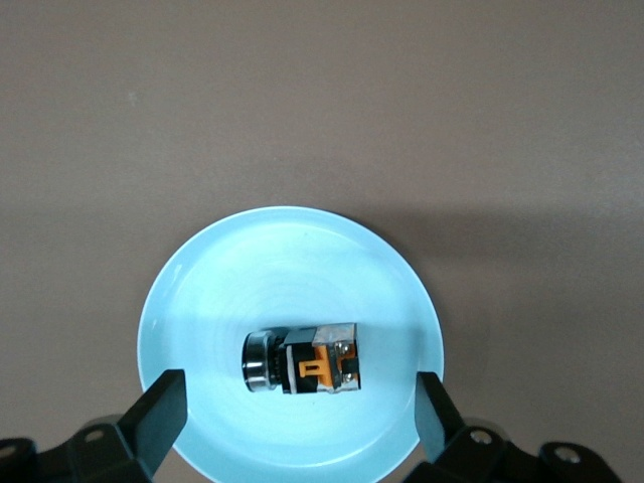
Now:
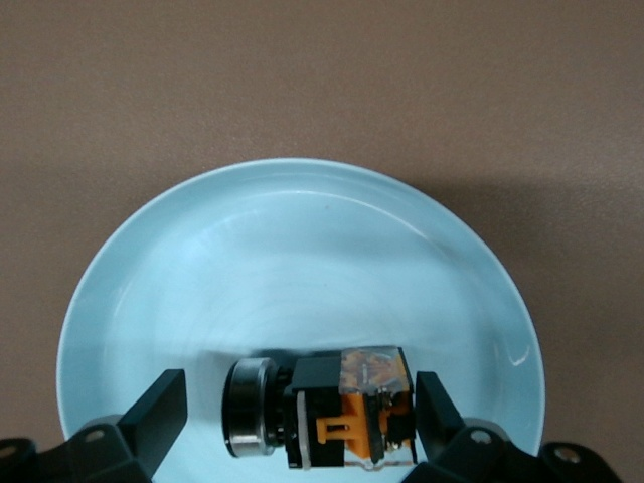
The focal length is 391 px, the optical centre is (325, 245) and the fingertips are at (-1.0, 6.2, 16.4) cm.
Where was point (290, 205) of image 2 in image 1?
[282, 234]
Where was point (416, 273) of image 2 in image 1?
[364, 275]
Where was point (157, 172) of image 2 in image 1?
[197, 214]
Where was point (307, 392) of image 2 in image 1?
[293, 346]
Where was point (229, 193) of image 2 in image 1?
[243, 228]
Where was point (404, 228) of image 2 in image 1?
[354, 246]
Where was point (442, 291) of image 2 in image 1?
[381, 286]
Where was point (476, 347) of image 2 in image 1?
[404, 323]
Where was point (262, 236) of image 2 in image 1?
[264, 254]
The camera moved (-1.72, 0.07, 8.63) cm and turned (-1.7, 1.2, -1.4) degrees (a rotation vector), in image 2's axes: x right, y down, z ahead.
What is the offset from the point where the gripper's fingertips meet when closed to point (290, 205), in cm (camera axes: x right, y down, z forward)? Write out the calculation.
In image 1: (282, 234)
Lens distortion: small
Corrected for the turn = (282, 234) rotated by (1.7, -1.2, 1.4) degrees = (274, 221)
Shift in x = 274 - 290 = -16 px
Pixels from centre = 274 - 325 = -51 px
Depth = (focal length · move right - pixels from centre · move ahead) / shift = (391 · (-1.72) - (-51) · 8.63) / (-16) = (-672.52 - (-440.13)) / (-16) = -232.39 / (-16) = 14.5 cm
Right of the camera = (x - centre x) · depth / focal length = (290 - 325) · 14.5 / 391 = -1.3 cm
Down from the camera = (y - centre y) · depth / focal length = (205 - 245) · 14.5 / 391 = -1.5 cm
Offset = (right, down, depth) - fingertips = (-1.3, -1.5, 14.5) - (-1.0, 6.2, 16.4) = (-0.3, -7.7, -1.9) cm
Between the fingers? no
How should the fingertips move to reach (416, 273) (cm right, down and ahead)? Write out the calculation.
In image 1: (364, 275)
Lens distortion: small
Corrected for the turn = (364, 275) rotated by (1.7, -1.2, 1.4) degrees = (355, 264)
Shift in x = 355 - 416 = -61 px
Pixels from centre = 355 - 325 = 30 px
Depth = (focal length · move right - pixels from centre · move ahead) / shift = (391 · (-1.72) - 30 · 8.63) / (-61) = (-672.52 - 258.9) / (-61) = -931.42 / (-61) = 15.3 cm
Right of the camera = (x - centre x) · depth / focal length = (416 - 325) · 15.3 / 391 = 3.6 cm
Down from the camera = (y - centre y) · depth / focal length = (273 - 245) · 15.3 / 391 = 1.1 cm
Offset = (right, down, depth) - fingertips = (3.6, 1.1, 15.3) - (-1.0, 6.2, 16.4) = (4.6, -5.1, -1.1) cm
Between the fingers? no
